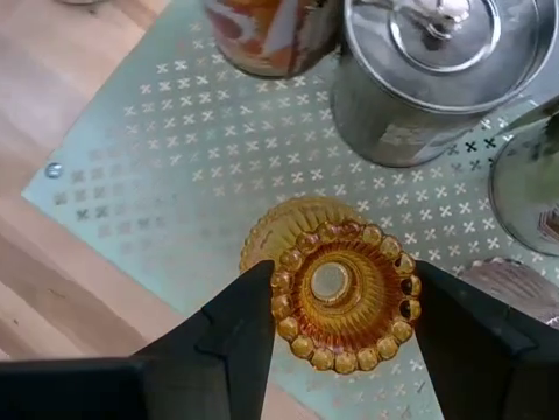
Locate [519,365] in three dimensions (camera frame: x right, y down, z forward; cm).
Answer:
(3.7, 2.4, 5.4)

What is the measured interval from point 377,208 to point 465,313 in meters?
0.149

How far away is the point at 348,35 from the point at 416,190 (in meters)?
0.111

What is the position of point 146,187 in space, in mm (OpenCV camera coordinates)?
(-77, -13, 228)

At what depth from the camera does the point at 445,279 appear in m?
0.087

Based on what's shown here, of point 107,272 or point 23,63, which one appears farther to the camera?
point 23,63

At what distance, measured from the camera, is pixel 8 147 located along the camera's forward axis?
392mm

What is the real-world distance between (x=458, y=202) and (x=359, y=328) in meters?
0.144

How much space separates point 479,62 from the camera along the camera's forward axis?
129 mm

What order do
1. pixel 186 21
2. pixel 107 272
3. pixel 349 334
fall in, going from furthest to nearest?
1. pixel 107 272
2. pixel 186 21
3. pixel 349 334

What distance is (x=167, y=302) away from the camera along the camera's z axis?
0.219 metres

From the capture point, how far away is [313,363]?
0.302 feet

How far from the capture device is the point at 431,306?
0.085 meters

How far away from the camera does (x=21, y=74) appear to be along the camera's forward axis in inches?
15.76

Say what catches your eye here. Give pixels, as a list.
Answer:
- amber glass holder (333,296)

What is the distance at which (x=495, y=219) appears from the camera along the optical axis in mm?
206

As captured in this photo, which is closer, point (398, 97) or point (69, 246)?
point (398, 97)
